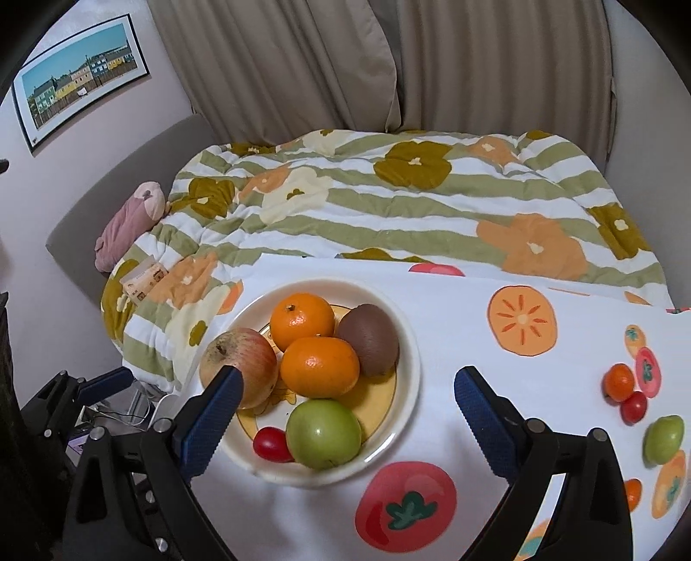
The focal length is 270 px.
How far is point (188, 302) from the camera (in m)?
0.626
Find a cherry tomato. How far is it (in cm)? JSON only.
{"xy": [270, 445], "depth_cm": 17.7}
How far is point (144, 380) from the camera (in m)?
0.567
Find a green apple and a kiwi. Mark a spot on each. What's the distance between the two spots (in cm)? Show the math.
Green apple: at (324, 434), depth ≈ 15.7 cm
Kiwi: at (369, 341), depth ≈ 20.8 cm
Gap across the image ≈ 6.4 cm
Depth gap = 20.8 − 15.7 = 5.1 cm
Straight-line distance = √(gap across the image² + depth gap²) = √(6.4² + 5.1²) = 8.2 cm
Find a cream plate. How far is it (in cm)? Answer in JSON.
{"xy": [410, 345], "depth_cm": 20.4}
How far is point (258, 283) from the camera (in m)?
0.339
